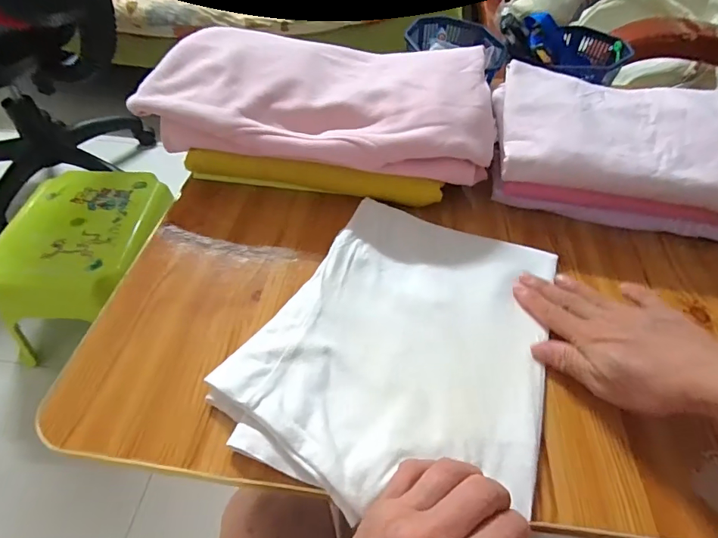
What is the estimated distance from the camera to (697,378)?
0.826 ft

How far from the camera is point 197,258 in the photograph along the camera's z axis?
0.398 meters

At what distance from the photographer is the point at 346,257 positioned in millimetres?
383

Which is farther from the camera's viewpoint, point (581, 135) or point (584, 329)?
point (581, 135)

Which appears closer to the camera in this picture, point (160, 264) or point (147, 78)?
point (160, 264)

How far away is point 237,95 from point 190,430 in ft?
1.014

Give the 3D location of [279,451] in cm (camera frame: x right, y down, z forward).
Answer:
(-5.0, 11.5, 27.4)

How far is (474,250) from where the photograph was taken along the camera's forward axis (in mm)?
401

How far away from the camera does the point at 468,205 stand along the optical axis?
471 millimetres

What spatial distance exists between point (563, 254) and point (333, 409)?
274mm

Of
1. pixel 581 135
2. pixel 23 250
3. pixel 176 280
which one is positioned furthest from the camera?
pixel 23 250

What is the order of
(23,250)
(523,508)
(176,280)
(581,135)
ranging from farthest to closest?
(23,250), (581,135), (176,280), (523,508)

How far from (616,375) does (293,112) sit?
1.159ft

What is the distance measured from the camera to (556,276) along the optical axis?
392 mm

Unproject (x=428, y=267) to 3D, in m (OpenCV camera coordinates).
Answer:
(0.062, -0.001, 0.387)

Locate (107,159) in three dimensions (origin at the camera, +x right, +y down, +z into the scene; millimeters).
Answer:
(-706, -310, 1225)

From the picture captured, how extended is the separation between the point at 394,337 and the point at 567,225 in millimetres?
239

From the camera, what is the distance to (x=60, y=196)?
2.910 ft

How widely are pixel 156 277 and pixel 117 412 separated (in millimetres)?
126

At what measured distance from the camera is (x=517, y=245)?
0.409m

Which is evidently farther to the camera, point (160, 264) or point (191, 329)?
point (160, 264)

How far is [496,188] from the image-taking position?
457 millimetres

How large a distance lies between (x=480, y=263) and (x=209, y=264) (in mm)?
244
